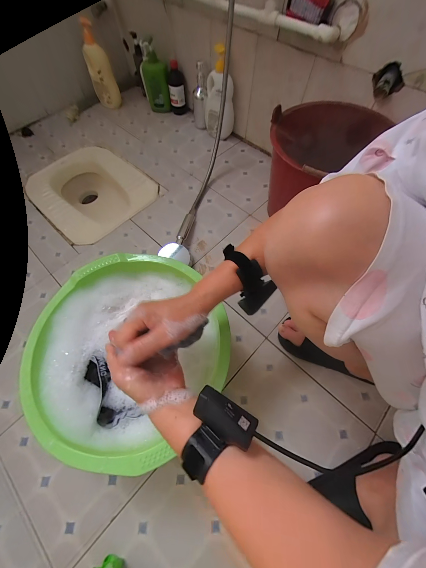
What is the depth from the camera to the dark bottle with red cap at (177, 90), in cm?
91.4
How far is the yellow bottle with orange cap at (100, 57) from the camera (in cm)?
92.9
